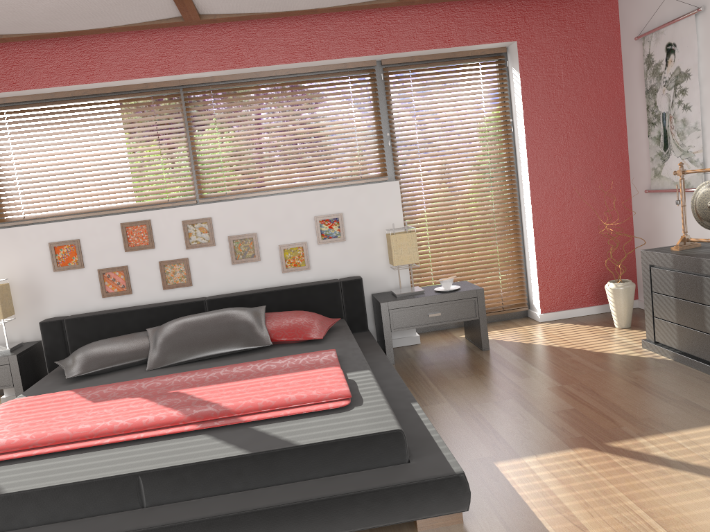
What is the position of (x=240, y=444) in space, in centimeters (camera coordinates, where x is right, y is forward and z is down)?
(-41, 222, 64)

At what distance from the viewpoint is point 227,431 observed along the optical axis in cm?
236

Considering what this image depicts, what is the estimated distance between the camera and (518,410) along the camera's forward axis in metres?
3.02

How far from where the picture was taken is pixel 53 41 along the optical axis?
13.5 feet

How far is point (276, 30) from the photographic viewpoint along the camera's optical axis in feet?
14.0

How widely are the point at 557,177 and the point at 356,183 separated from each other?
4.96 ft

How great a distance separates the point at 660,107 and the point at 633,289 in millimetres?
1255

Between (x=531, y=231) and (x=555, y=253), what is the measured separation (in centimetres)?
25

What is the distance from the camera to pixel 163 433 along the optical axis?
237 cm

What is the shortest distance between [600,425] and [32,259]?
3.64m

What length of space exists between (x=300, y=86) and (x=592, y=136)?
2.22 metres

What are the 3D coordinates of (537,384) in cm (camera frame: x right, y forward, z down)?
(99, 335, 65)

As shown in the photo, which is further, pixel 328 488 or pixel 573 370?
pixel 573 370

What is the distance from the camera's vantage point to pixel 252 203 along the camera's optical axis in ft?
14.0

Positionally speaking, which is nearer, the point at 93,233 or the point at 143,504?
the point at 143,504

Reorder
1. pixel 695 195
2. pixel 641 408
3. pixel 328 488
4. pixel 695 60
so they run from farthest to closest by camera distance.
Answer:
pixel 695 60 → pixel 695 195 → pixel 641 408 → pixel 328 488

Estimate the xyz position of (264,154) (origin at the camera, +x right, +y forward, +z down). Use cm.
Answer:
(-67, 453, -82)

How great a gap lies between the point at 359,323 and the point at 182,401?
1813 mm

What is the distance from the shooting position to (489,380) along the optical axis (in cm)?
352

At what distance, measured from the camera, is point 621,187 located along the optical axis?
469cm

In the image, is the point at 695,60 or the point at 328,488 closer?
the point at 328,488

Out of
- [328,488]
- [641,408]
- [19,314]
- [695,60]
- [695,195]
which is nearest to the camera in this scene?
[328,488]

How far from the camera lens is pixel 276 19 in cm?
427
